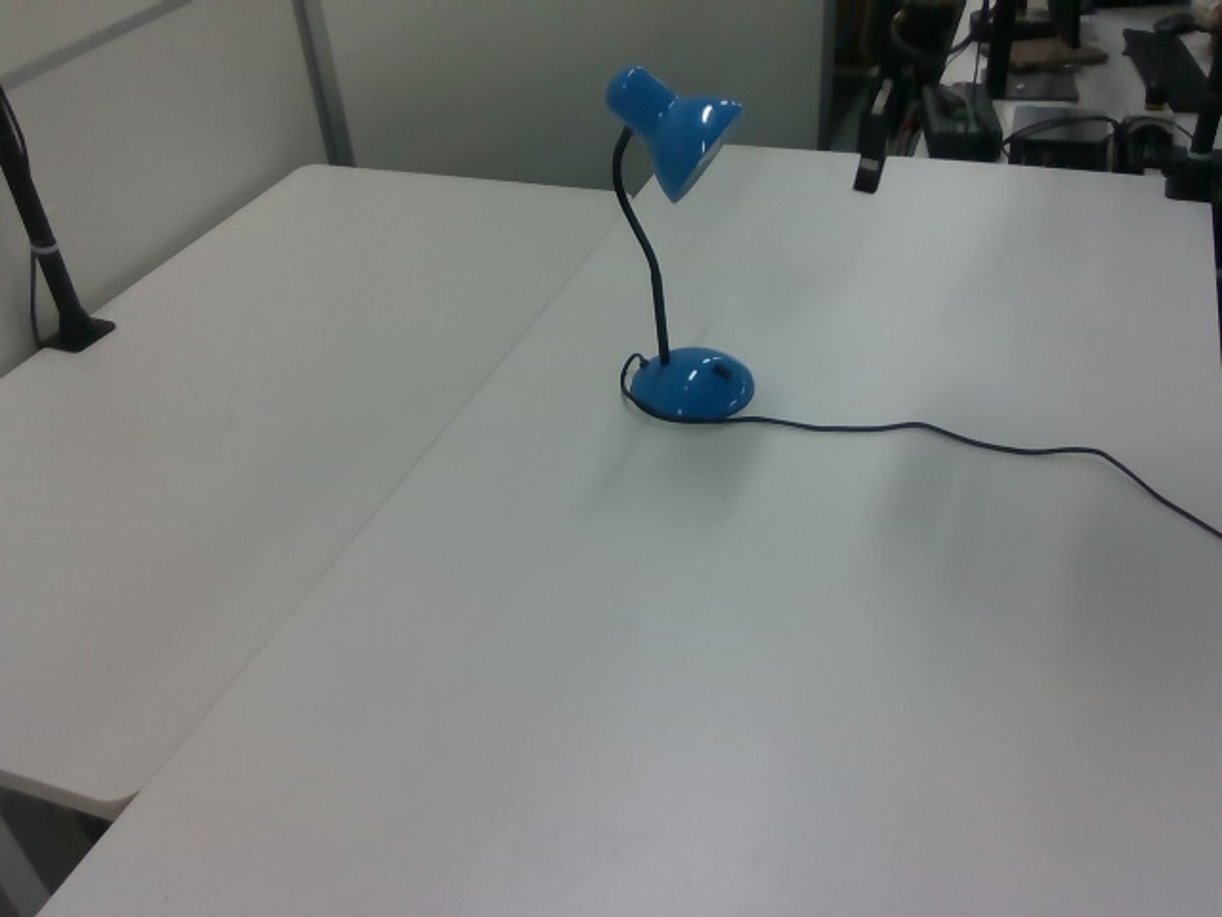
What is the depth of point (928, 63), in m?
1.010
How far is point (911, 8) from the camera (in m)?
1.037
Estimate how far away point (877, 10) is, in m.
1.004
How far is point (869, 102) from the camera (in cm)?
105.1
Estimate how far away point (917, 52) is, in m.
1.001
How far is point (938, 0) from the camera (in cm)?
97.2
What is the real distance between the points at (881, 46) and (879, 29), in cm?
1.4
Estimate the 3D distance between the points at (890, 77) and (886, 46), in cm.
2.6
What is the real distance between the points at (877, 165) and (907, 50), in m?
0.115
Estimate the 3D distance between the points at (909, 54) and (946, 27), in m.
0.038
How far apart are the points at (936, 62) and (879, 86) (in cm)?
5.3
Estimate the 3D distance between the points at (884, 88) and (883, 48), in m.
0.034
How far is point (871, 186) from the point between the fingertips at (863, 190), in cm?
1.5
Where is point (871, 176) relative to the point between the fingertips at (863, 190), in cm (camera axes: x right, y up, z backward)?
0.2, 0.7, 2.4
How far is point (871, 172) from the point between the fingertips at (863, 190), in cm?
2.8
